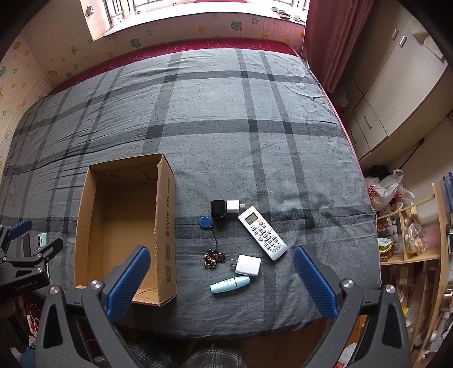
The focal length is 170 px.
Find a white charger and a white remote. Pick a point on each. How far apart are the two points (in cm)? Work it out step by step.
White charger: at (247, 265), depth: about 36.0 cm
White remote: at (266, 237), depth: about 38.5 cm
Difference across the image: about 7.3 cm
Depth difference = 38.5 - 36.0 = 2.5 cm
Straight-line distance = sqrt(difference across the image^2 + depth difference^2) = sqrt(7.3^2 + 2.5^2) = 7.7 cm
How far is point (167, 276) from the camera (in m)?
0.303
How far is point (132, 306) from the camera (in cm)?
32.9
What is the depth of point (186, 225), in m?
0.404
